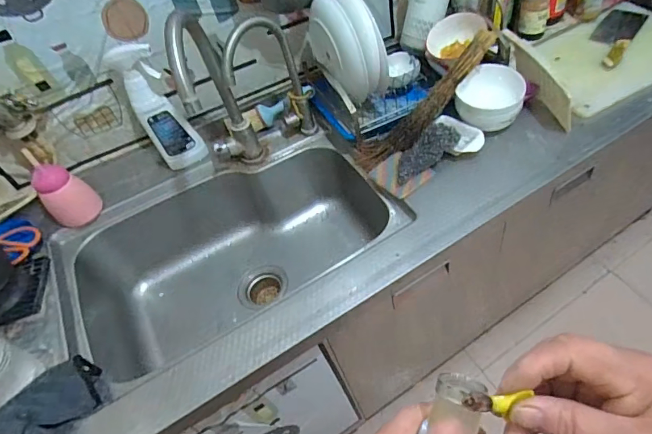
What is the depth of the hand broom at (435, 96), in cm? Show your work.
Edges: (359, 166), (498, 37)
Real span ≈ 38.5 cm
Span in the image = √((498 − 359)² + (166 − 37)²) = 190 px
Focal length ≈ 430 px
Depth = focal length × real span / span in the image = 430 × 38.5 / 190 = 87.1 cm
